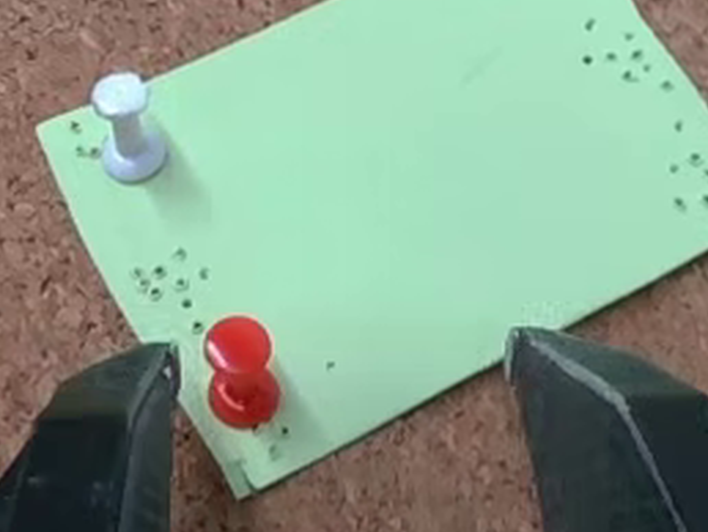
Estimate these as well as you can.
Input: For this image, determine the depth of pixel <602, 97>. Give it in centimetres. A rough figure will do. Digits only.
Output: 14
Input: How far is pixel <284, 209> from where the picture was taken? Give it in centimetres. A rough figure will do. Digits only.
Output: 13
Input: What's the spatial distance between pixel <599, 442> and pixel <454, 508>? Give it in centimetres. A rough figure will do. Digits only.
Output: 4
Input: Say the depth of pixel <599, 442>. Give it in centimetres. A rough figure will do. Digits only.
Output: 8
Input: Find the depth of pixel <454, 508>. Give it in centimetres. A rough figure will do. Digits only.
Output: 12
Input: Can you tell how far pixel <443, 330> is from the camera? Give it in centimetres. A rough figure will do. Digits only.
Output: 12
Input: Along the viewing direction, how far away is pixel <520, 201>? Give it in centimetres. A rough figure will do. Digits only.
Output: 13
